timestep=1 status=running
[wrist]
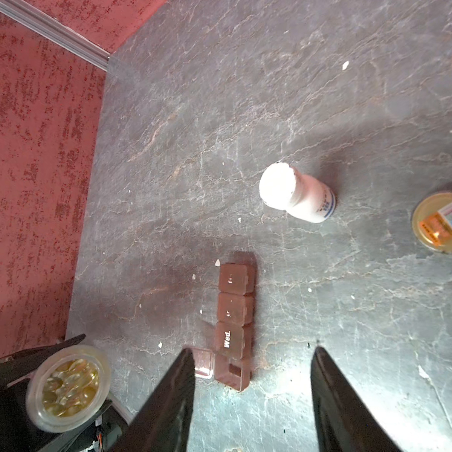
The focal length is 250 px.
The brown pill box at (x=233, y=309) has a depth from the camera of ten inches.
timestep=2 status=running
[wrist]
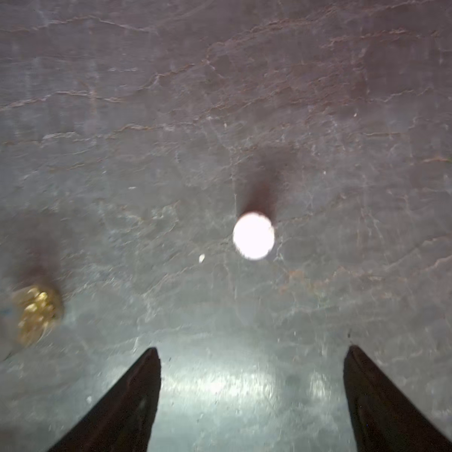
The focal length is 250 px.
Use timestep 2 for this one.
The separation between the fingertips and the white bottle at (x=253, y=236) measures four inches.
